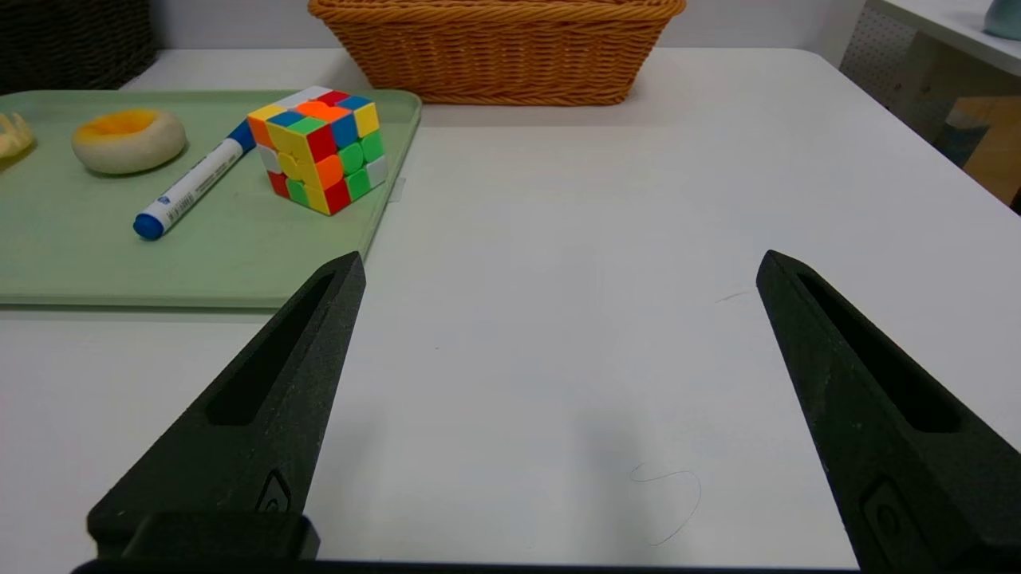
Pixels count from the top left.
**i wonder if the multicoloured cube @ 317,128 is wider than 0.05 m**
Yes

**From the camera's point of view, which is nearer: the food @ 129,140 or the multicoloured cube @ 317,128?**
The multicoloured cube

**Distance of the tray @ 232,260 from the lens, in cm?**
29.3 cm

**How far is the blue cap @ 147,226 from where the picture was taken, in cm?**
29.9 cm

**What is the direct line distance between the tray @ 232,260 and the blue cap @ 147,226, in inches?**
2.3 in

